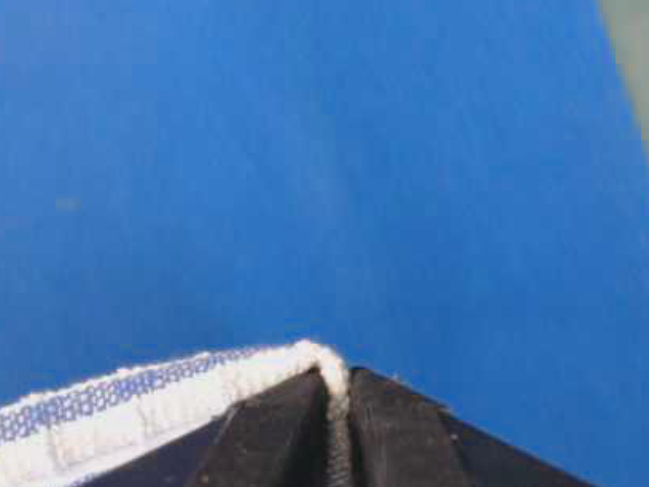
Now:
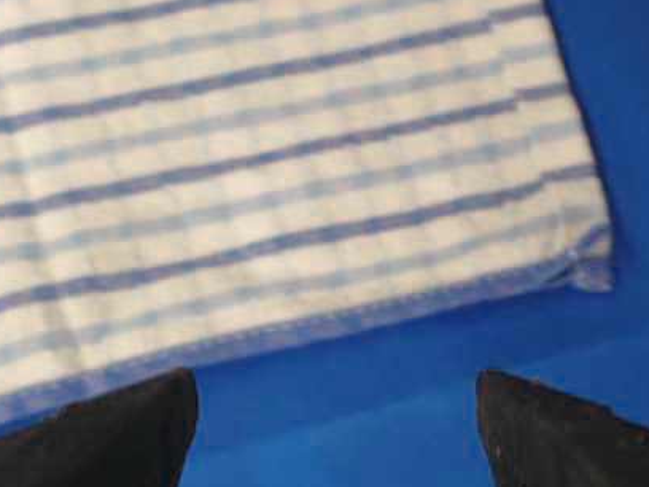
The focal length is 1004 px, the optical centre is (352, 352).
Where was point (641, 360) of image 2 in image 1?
out of view
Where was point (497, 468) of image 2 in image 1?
on the gripper
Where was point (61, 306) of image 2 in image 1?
out of view
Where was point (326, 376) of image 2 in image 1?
out of view
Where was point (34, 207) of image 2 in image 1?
out of view
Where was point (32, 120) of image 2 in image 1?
out of view
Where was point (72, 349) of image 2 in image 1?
out of view
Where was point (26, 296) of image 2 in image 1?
out of view
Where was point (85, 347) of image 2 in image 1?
out of view
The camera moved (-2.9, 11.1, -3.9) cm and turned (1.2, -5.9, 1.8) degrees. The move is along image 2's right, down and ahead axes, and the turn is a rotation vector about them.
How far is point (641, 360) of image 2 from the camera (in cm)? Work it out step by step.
Match in image 1: out of view, so can't triangulate
Estimated depth ≈ 28.3 cm
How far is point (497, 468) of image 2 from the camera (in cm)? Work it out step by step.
Match in image 1: it moves with the camera, so can't triangulate
Estimated depth ≈ 14.4 cm
